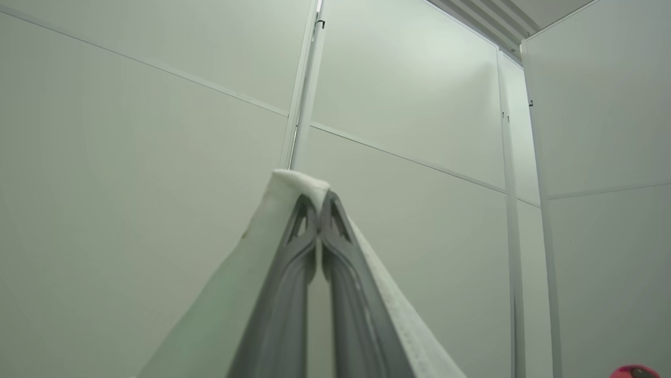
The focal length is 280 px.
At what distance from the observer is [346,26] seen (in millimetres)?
926

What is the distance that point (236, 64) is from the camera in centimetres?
75.3

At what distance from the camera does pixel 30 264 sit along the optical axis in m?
0.50

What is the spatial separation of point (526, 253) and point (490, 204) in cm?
28.7

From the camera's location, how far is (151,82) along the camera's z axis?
2.136 ft

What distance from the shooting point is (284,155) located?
801mm

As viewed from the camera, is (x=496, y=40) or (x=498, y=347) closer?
(x=498, y=347)

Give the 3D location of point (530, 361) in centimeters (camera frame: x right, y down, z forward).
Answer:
(78.0, 69.1, 111.6)

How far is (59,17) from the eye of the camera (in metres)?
0.57

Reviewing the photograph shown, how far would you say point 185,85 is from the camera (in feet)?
2.26

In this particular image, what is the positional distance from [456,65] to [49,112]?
133.2 cm

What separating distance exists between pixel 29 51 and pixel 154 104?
0.27 metres

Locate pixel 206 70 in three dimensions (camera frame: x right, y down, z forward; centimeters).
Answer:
(-34.7, -31.8, 71.4)

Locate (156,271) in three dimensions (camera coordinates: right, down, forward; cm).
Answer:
(-40.7, 18.8, 61.1)

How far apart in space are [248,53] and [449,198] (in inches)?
33.36

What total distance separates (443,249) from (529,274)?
1.570 feet

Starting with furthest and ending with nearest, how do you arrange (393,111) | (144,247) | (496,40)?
(496,40), (393,111), (144,247)

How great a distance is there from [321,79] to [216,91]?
0.32 metres

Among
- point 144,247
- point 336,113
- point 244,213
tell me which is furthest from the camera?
point 336,113

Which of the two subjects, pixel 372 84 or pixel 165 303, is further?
pixel 372 84

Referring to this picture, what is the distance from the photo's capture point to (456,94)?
113.3cm

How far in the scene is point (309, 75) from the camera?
0.84 meters

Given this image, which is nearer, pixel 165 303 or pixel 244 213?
pixel 165 303
